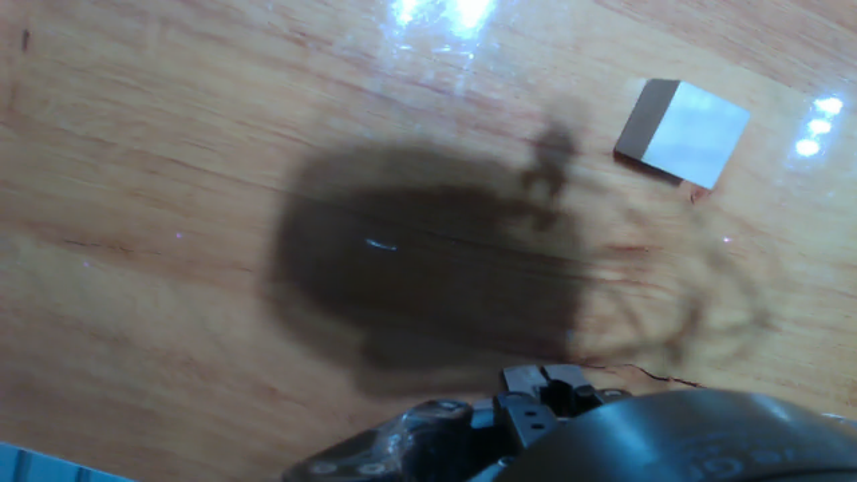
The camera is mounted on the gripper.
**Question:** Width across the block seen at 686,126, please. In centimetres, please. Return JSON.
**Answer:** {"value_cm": 6.4}

